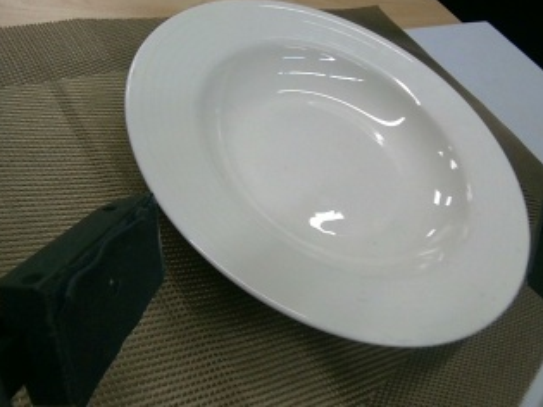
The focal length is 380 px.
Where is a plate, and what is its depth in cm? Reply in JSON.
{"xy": [328, 166], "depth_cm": 21.2}
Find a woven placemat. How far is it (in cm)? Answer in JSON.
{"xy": [35, 149], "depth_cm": 15.9}
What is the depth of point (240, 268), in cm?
12.4
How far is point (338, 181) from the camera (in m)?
0.208
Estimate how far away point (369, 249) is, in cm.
18.5
